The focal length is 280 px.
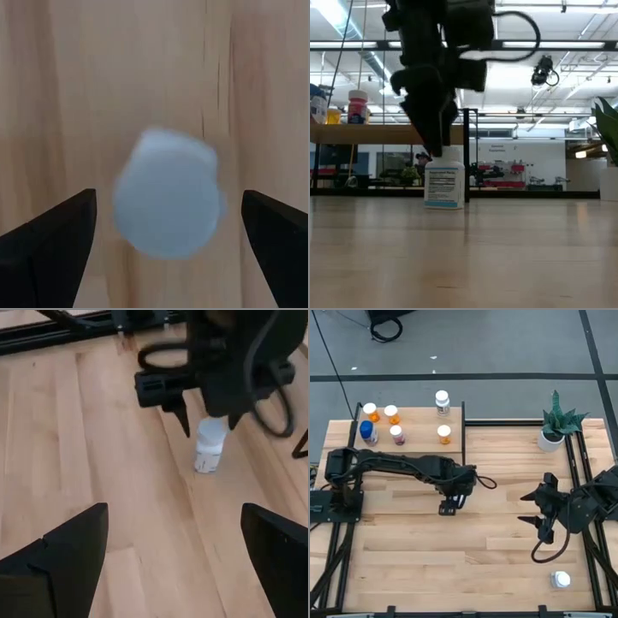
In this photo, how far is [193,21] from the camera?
172 millimetres

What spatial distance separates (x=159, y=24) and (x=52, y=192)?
0.131 m

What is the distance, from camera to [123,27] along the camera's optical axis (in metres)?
0.174

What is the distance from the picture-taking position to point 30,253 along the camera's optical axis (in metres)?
0.058

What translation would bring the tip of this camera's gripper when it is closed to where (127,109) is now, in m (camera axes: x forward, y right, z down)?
(0.071, -0.026, -0.049)

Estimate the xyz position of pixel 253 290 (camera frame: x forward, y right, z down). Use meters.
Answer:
(0.191, 0.069, 0.095)

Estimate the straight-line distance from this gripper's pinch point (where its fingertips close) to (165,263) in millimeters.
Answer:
98

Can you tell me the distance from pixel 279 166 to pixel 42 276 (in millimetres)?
162

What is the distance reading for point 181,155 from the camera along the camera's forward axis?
9.9cm

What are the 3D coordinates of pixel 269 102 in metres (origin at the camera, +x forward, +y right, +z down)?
(0.177, 0.073, -0.033)

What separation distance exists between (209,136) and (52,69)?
4.35 inches

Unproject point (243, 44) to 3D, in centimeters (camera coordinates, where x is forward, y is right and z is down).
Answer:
(17.3, 5.6, -6.8)

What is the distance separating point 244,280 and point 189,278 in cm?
3.8

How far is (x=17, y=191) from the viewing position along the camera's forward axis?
0.188 m

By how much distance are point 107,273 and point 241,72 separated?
16.2cm

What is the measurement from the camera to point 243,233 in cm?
18.7

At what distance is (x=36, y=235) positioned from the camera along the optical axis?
67 mm

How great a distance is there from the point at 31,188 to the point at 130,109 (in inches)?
3.42

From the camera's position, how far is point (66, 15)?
175 millimetres

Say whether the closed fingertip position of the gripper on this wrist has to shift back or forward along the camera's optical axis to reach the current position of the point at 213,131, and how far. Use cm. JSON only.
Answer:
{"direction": "forward", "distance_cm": 7.0}

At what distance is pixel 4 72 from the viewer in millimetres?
180

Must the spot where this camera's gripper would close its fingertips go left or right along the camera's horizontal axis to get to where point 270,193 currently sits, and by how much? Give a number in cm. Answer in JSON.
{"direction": "right", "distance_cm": 6.9}
